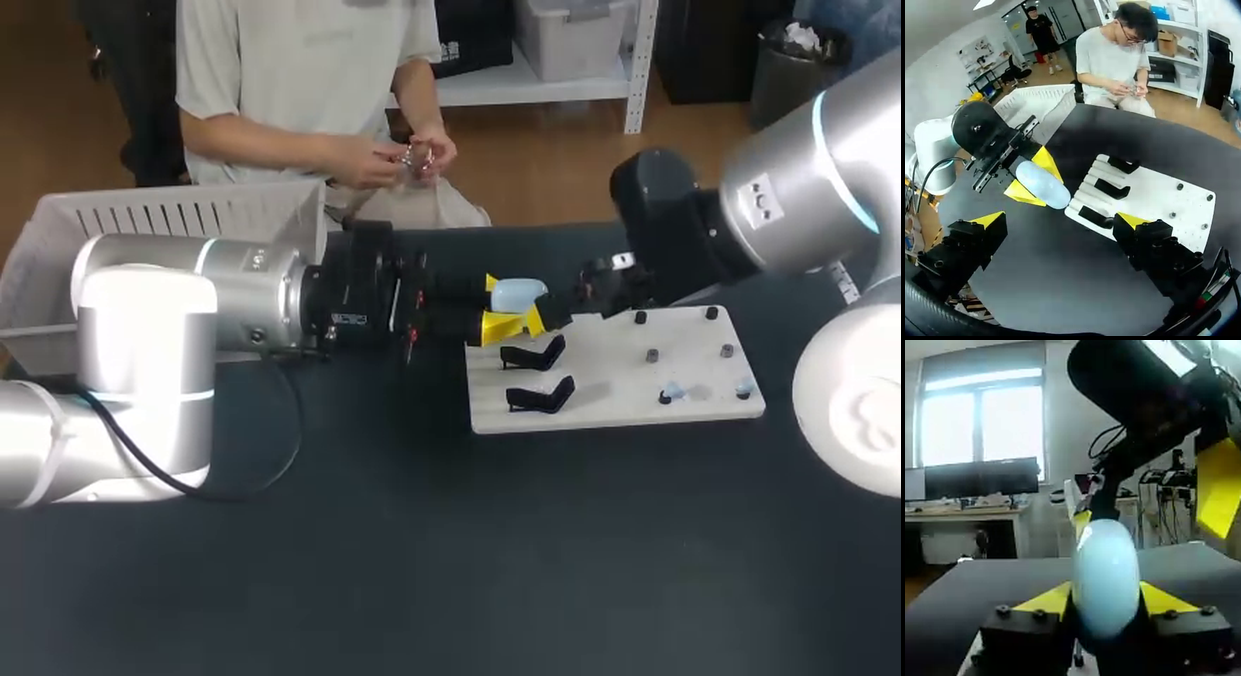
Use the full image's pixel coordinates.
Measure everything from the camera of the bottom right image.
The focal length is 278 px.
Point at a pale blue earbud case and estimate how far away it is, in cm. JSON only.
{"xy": [1107, 579], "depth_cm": 10.1}
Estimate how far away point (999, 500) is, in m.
2.34
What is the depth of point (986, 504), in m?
2.28
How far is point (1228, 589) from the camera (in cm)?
42.4
